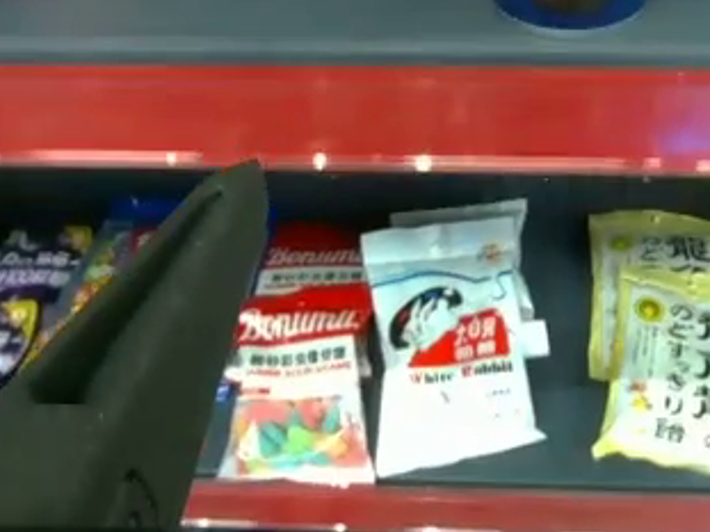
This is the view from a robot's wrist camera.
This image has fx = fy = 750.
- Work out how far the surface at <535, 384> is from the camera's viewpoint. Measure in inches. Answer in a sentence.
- The camera is separated from the surface at <535, 384> by 25.5 in.
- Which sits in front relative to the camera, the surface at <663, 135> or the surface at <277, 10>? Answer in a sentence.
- In this photo, of the surface at <663, 135> and the surface at <277, 10>, the one closer to the camera is the surface at <663, 135>.
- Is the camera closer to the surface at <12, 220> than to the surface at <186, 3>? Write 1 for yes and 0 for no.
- 0
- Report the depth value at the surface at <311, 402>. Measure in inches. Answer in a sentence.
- From the look of it, the surface at <311, 402> is 25.7 in from the camera.
